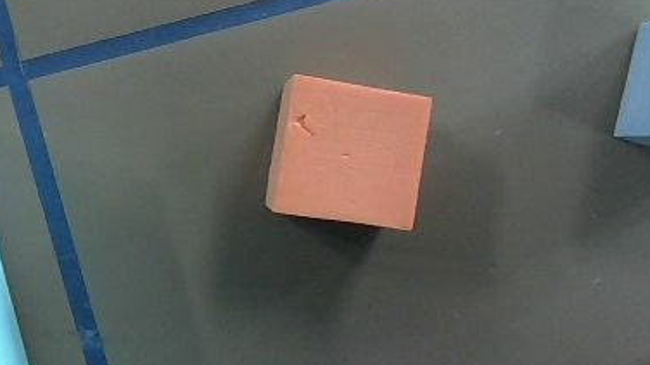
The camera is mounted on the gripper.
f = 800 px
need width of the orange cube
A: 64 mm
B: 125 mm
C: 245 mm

A: 64 mm

